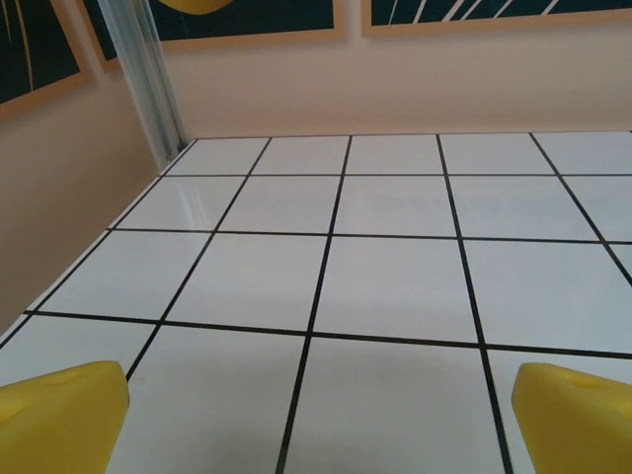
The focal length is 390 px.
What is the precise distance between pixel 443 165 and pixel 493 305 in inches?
7.50

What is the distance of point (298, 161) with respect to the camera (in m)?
0.428

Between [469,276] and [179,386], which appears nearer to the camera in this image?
[179,386]

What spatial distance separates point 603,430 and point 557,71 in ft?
1.559

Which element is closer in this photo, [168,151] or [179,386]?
[179,386]

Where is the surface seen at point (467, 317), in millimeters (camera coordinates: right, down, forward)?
(93, 47, 236)

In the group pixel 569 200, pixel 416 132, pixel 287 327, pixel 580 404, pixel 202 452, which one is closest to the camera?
pixel 580 404

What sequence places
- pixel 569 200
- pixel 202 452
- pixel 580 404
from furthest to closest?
pixel 569 200, pixel 202 452, pixel 580 404

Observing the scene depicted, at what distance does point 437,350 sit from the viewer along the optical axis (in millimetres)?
219

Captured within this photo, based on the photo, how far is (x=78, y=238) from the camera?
0.384m

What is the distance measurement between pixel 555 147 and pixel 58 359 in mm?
469

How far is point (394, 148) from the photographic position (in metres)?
0.433

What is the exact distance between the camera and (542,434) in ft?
0.257

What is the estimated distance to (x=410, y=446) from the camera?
17.9 cm

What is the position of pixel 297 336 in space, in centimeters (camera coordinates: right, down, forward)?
(-1.0, 5.9, 23.7)

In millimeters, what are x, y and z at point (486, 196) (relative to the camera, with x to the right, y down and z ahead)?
(150, -38, 340)

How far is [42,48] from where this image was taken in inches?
14.15

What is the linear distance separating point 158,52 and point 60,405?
508 mm

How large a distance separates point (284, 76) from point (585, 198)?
348 mm

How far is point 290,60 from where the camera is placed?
46.7 cm

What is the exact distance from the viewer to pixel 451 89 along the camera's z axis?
45.4 centimetres

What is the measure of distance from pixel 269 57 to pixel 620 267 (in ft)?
1.346

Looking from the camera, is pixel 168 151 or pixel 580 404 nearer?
pixel 580 404
